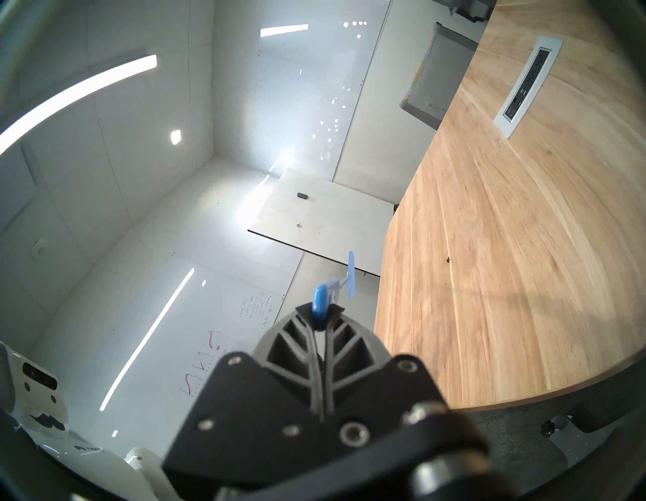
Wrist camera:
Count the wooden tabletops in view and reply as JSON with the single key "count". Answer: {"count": 1}
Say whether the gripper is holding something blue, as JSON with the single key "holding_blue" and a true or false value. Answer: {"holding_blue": true}
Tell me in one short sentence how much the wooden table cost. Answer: The photo can't show what the wooden table cost.
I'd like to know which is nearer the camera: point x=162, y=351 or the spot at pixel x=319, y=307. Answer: the spot at pixel x=319, y=307
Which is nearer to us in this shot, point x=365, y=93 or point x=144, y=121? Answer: point x=144, y=121
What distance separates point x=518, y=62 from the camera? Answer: 1.5 feet
